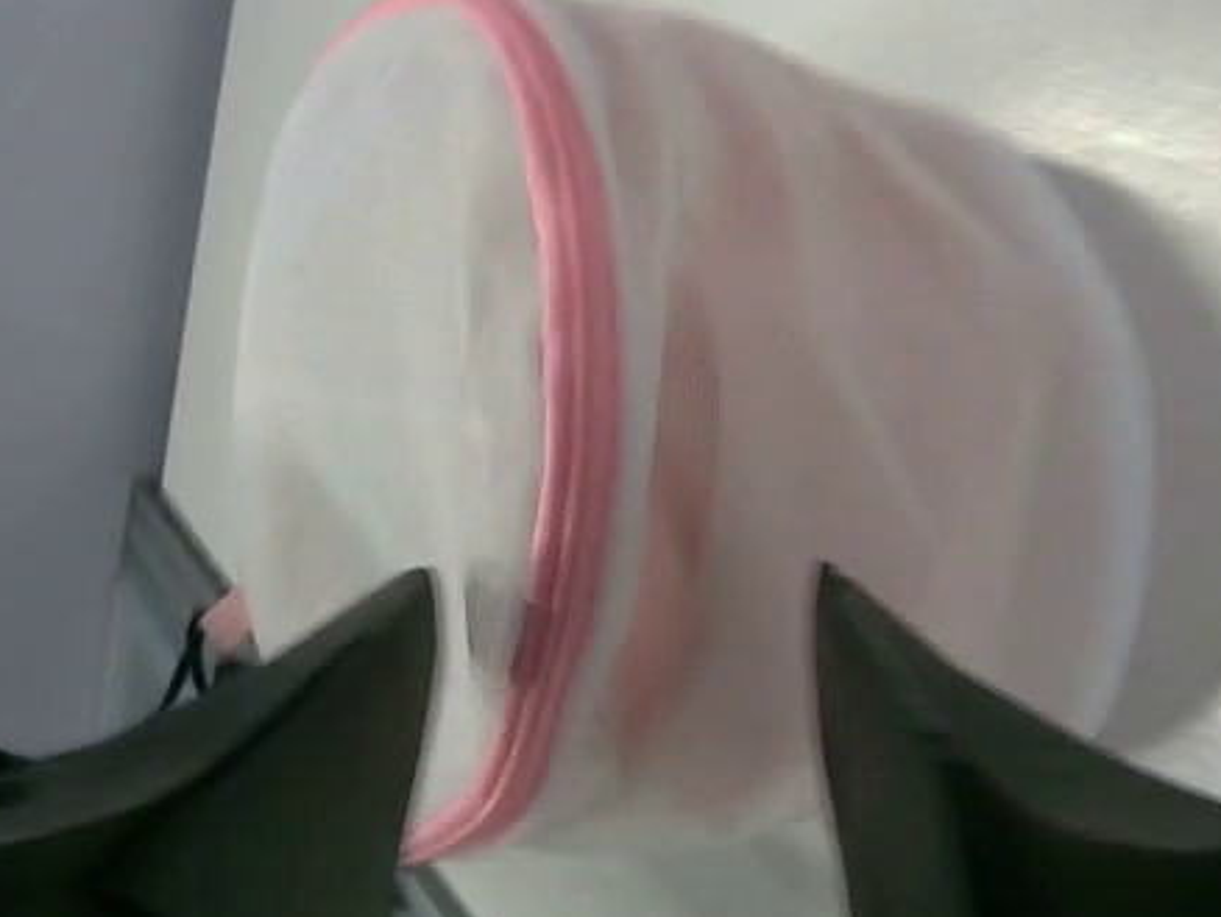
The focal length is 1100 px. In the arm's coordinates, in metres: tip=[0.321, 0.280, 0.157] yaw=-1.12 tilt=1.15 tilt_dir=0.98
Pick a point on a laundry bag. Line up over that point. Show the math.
Laundry bag: at (642, 319)
Spot straight below the gripper: (641, 594)
Error right in the picture ≈ 0.004 m
Error up in the picture ≈ 0.037 m
Picture right, in the arm's axes = (cos(yaw), sin(yaw)) = (cos(-1.12), sin(-1.12)) = (0.436, -0.900)
Picture up, in the arm's axes = (-sin(yaw), cos(yaw)) = (0.900, 0.436)
Move = error right × picture right + error up × picture up = 0.004 × (0.436, -0.900) + 0.037 × (0.900, 0.436) = (0.035, 0.013) m
New position = tip + move = (0.321, 0.280) + (0.035, 0.013) = (0.356, 0.293) m
Length of the move = √(0.035² + 0.013²) = 0.037 m
Already lined up (within 0.02 m)? 0.037 ≥ 0.02, so no
